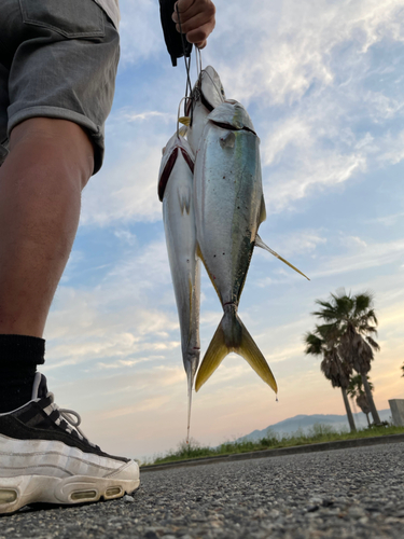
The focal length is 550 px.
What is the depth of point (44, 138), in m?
0.606
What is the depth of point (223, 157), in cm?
84.4
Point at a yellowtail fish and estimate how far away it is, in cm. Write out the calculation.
Position in the image: (182, 247)
Edges: (173, 135), (189, 434)
Span in the image = √((189 - 173)² + (434 - 135)²) = 299 px
True span ≈ 45.0 cm
Depth = focal length · true span / span in the image = 550 · 45.0 / 299 = 82.8 cm
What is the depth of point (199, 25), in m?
0.956
